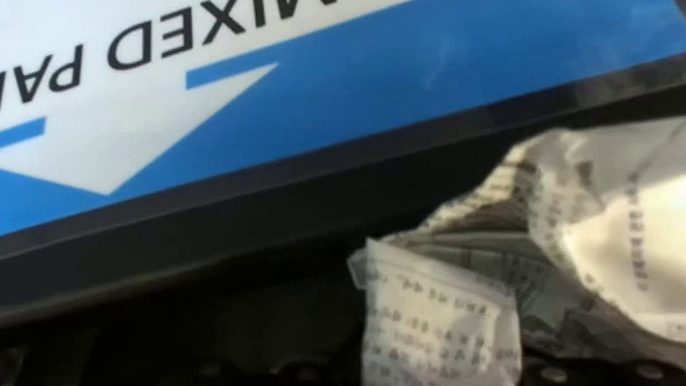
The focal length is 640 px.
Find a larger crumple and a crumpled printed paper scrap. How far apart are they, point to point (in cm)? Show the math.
Larger crumple: at (669, 252), depth ≈ 10.7 cm
Crumpled printed paper scrap: at (447, 347), depth ≈ 11.8 cm
Difference in the image plane ≈ 3.8 cm
Depth difference = 11.8 − 10.7 = 1.1 cm
Straight-line distance = √(difference in the image plane² + depth difference²) = √(3.8² + 1.1²) = 4.0 cm
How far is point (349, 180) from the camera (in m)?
0.149
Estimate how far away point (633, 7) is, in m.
0.146
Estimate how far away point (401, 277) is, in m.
0.124
